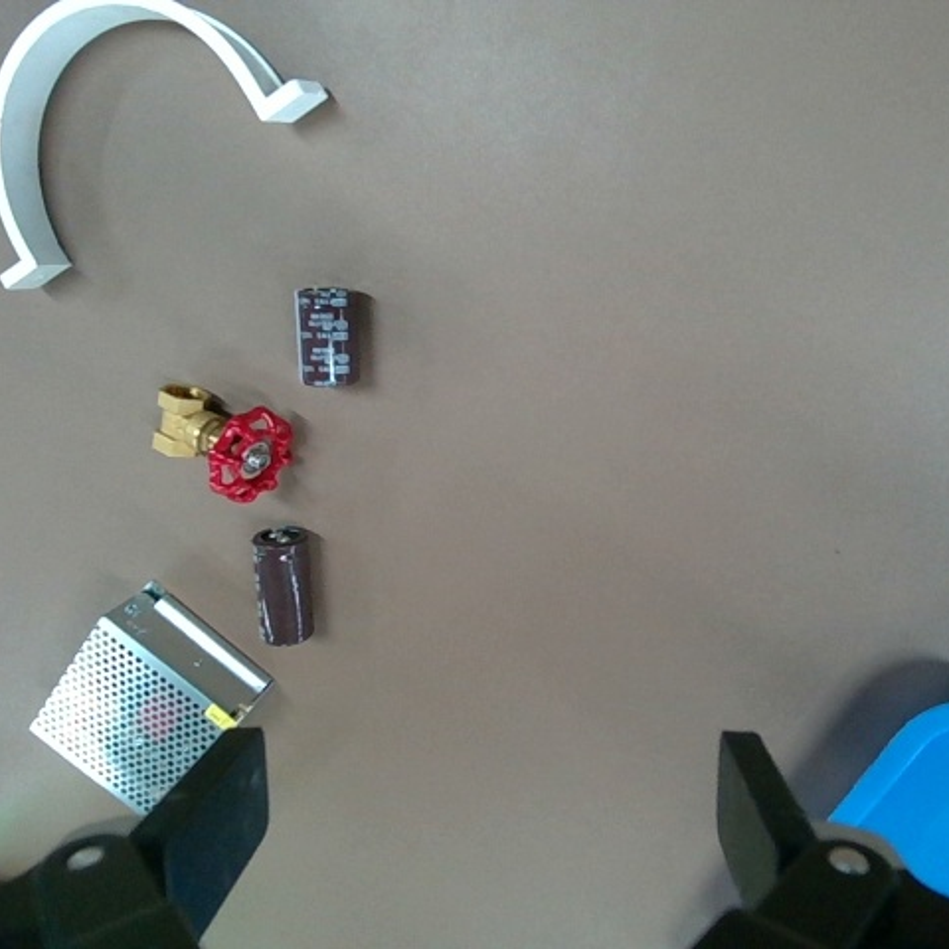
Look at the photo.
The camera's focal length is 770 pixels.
**In tool terms, how much left/right and up/down until the tool tip points at the red-handled brass valve at pixel (228, 441)?**
0.145 m left, 0.063 m up

**Give the along-axis distance from the fingertip plane to the red-handled brass valve at pixel (228, 441).**
approx. 0.221 m

